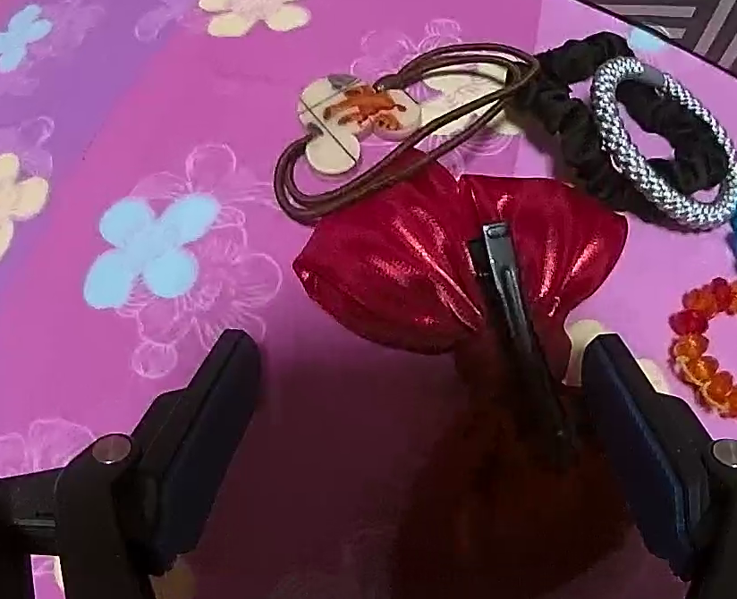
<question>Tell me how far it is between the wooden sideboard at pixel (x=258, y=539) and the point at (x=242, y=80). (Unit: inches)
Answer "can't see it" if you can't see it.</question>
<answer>can't see it</answer>
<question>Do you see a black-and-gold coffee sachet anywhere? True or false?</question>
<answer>False</answer>
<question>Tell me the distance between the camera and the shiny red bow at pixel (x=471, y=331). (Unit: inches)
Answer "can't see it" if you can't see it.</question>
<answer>4.6 in</answer>
